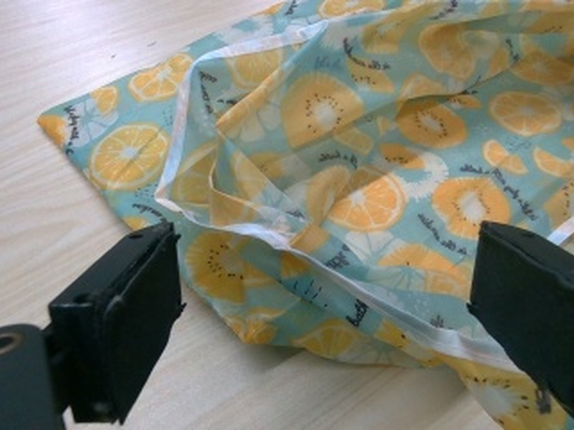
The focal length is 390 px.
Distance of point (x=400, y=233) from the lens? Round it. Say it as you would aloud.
twenty-two centimetres
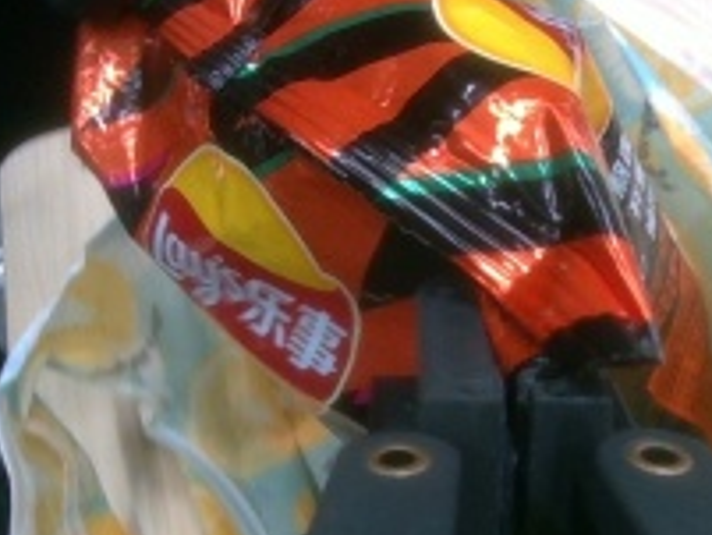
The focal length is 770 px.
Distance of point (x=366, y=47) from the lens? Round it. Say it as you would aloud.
twelve centimetres
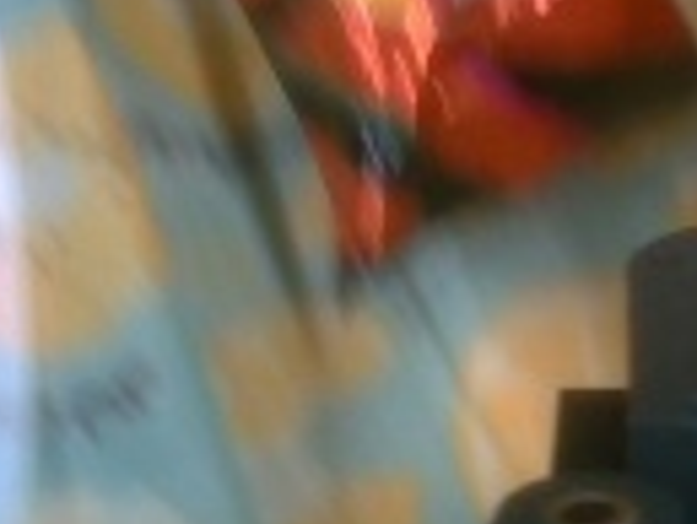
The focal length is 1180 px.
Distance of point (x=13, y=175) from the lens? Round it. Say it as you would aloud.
twenty centimetres
